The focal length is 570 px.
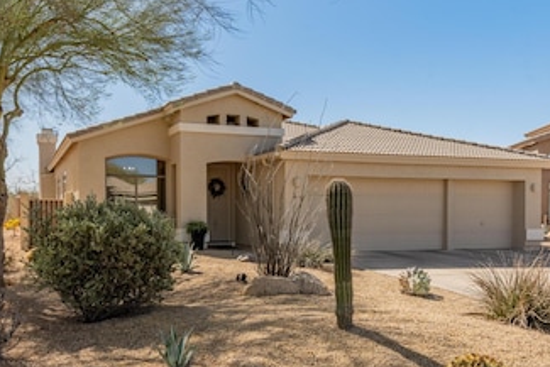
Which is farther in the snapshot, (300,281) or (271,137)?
(271,137)

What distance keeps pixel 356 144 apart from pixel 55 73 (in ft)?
35.8

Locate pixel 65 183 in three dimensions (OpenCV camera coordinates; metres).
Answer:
(-8.59, 0.02, 22.85)

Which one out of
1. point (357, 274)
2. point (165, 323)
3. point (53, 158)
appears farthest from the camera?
point (53, 158)

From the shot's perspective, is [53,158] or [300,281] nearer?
[300,281]

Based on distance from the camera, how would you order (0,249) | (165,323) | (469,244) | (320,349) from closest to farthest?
(320,349), (165,323), (0,249), (469,244)

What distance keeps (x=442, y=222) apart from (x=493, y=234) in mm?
2240

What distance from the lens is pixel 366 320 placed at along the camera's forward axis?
7763mm

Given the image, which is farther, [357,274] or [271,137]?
[271,137]

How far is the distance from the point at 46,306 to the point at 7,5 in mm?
5191

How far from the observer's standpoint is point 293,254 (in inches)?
430

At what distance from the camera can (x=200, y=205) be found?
1891cm

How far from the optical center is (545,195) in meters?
29.5

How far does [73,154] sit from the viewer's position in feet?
64.6

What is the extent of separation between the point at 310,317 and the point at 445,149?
14291 millimetres

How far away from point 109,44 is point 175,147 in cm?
880

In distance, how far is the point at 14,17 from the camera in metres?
9.69

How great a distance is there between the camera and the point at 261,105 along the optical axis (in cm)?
2002

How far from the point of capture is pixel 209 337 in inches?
276

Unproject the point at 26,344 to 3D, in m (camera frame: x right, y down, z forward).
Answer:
(-3.30, 2.13, 7.24)

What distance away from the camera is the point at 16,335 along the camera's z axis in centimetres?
770

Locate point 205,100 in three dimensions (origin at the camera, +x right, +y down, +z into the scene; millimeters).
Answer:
(-2297, -2682, 18739)

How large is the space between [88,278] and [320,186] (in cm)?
1051
